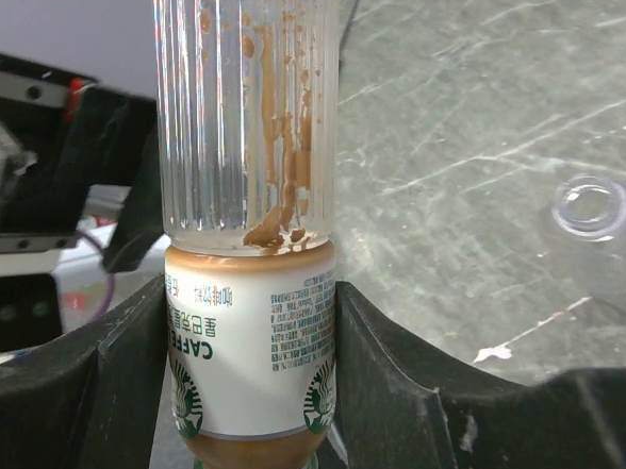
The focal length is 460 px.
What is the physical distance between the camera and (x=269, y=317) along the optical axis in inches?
4.40

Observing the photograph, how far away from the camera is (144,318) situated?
10.6cm

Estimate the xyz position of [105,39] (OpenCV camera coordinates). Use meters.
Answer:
(-0.272, -0.256, 0.577)

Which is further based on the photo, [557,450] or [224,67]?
[224,67]

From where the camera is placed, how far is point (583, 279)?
1.350 ft

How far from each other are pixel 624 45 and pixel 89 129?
44.7cm

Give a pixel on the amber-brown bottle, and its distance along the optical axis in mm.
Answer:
(246, 114), 108 mm

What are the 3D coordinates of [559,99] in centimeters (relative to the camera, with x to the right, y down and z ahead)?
(22.6, -12.5, 44.3)

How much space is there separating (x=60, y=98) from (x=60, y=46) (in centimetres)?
45.2

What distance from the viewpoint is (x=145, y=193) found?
0.747ft

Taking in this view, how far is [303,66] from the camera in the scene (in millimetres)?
111

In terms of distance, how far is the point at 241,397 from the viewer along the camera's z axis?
0.372 ft

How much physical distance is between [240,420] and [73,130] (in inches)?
6.13

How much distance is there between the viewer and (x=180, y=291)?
11.5 cm

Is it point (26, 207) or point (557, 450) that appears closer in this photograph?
point (557, 450)

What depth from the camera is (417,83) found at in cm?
52.6

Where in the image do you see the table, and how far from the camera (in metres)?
(505, 102), 0.469 metres

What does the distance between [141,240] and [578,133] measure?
0.390 meters

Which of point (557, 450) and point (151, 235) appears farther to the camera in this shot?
point (151, 235)
